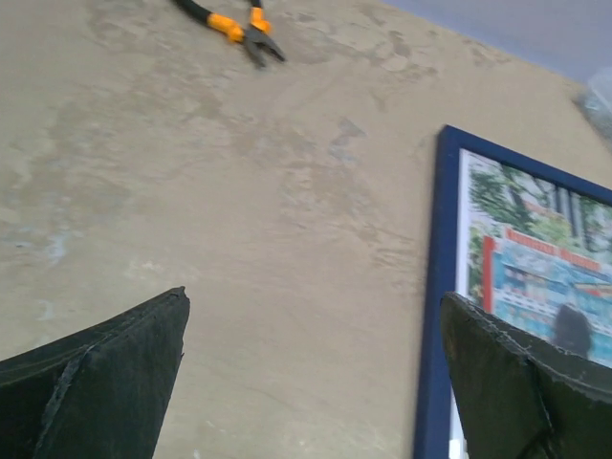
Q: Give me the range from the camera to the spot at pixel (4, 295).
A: 279 mm
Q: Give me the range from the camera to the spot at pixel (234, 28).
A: 428 mm
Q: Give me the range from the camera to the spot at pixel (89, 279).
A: 296 mm
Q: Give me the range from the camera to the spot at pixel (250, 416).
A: 278 mm
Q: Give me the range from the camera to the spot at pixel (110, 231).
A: 315 mm
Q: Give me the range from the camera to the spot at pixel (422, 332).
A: 335 mm
